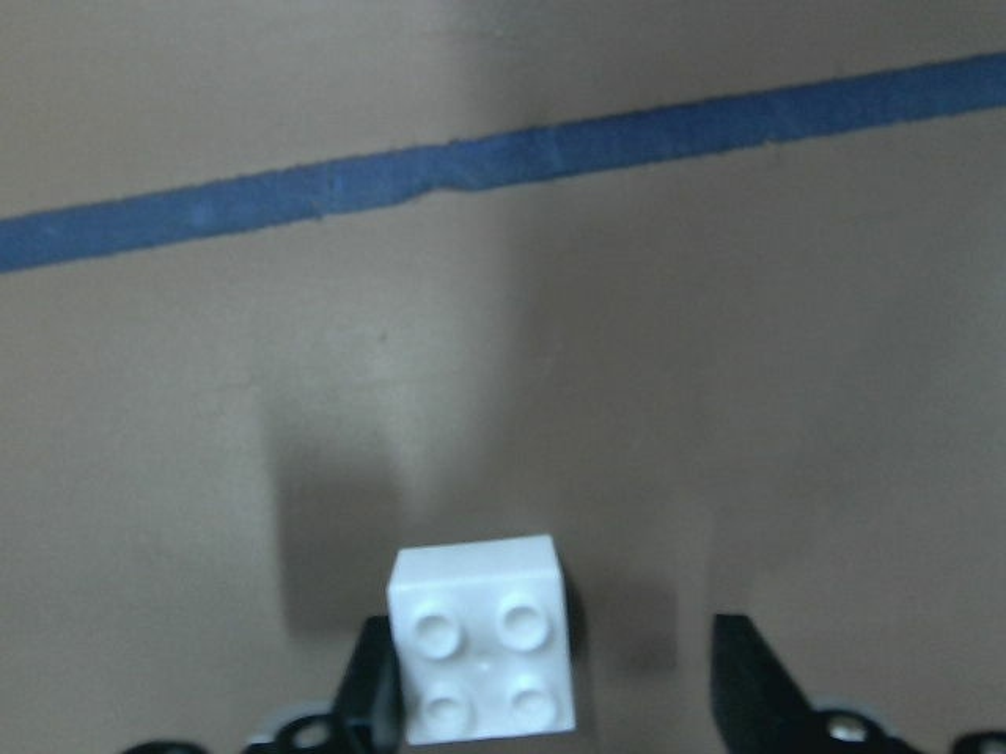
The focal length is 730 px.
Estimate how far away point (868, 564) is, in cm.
16.4
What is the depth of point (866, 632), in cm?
16.6
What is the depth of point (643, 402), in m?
0.158
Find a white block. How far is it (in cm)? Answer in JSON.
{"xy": [477, 608], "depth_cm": 14.2}
